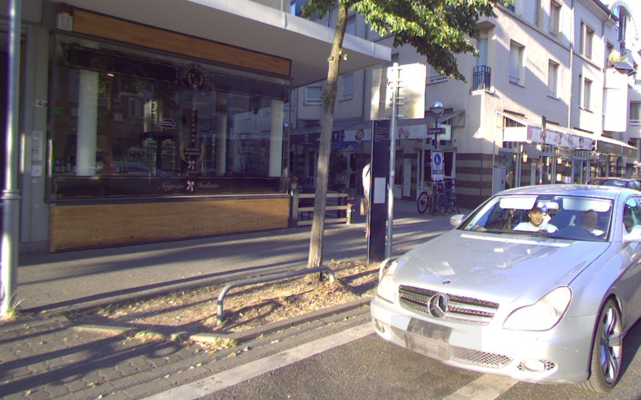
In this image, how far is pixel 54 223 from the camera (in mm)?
7684

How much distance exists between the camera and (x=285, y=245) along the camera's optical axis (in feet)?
28.9

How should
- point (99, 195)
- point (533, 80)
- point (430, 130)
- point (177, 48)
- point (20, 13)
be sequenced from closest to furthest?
point (20, 13) → point (99, 195) → point (177, 48) → point (430, 130) → point (533, 80)

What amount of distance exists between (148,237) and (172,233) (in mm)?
427

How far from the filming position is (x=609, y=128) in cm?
2661

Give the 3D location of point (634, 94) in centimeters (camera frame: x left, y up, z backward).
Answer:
(-2157, 694, -3047)

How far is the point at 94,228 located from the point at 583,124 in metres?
23.8

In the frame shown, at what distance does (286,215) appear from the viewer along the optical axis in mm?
10629

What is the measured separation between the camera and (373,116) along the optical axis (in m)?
7.16

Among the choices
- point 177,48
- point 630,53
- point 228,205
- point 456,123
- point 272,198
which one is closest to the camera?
point 177,48

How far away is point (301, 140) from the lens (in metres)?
27.3

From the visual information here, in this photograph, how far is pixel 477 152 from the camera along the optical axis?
16935mm

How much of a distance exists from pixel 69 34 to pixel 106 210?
8.82 feet

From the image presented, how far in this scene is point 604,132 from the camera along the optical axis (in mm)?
26895

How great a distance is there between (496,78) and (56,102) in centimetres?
1440

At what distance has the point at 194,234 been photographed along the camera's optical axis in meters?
9.21

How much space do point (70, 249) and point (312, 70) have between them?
665 cm

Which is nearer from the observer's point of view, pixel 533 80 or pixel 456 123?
pixel 456 123

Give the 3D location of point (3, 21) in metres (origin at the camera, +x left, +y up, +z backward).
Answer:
(4.43, 2.43, -7.07)

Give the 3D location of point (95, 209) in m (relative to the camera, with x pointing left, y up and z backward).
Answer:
(3.56, -0.12, -8.04)

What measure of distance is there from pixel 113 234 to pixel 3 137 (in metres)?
3.24

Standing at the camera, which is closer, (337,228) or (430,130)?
(337,228)

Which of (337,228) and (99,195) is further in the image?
(337,228)
